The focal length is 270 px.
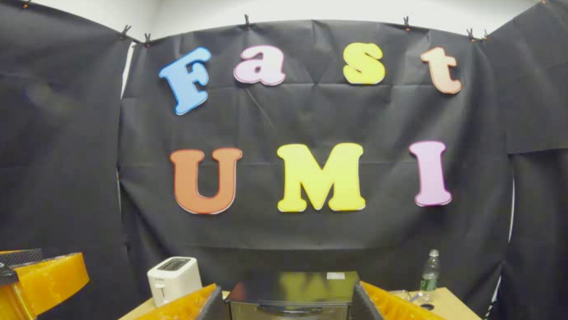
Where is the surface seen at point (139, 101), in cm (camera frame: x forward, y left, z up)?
(107.5, 67.3, 33.1)

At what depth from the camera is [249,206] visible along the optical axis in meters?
1.048

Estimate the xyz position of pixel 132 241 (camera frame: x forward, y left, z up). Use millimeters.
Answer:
(964, 674, -388)

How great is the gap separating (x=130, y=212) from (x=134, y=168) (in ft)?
0.728

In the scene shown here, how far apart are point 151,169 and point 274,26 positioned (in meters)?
0.964

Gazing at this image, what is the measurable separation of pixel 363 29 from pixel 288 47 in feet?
1.310

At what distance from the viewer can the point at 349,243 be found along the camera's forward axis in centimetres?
97.1

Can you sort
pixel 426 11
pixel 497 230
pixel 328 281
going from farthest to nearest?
pixel 426 11, pixel 497 230, pixel 328 281

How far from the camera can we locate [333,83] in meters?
1.096

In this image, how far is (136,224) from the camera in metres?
0.993

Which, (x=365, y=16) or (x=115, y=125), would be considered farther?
(x=365, y=16)

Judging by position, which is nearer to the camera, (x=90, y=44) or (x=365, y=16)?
(x=90, y=44)

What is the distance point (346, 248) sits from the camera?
38.10 inches

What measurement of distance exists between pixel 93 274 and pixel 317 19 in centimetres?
177.3

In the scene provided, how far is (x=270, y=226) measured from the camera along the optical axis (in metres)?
1.026

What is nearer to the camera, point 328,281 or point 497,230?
point 328,281

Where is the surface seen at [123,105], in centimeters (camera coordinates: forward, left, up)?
(105.1, 75.4, 31.6)

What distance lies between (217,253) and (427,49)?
1.492 meters

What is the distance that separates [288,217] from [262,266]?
25.7cm

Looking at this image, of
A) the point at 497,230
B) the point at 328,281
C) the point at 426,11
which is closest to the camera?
the point at 328,281

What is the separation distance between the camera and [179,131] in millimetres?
1099

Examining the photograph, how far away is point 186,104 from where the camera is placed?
1.099 metres

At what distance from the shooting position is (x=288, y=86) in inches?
43.55
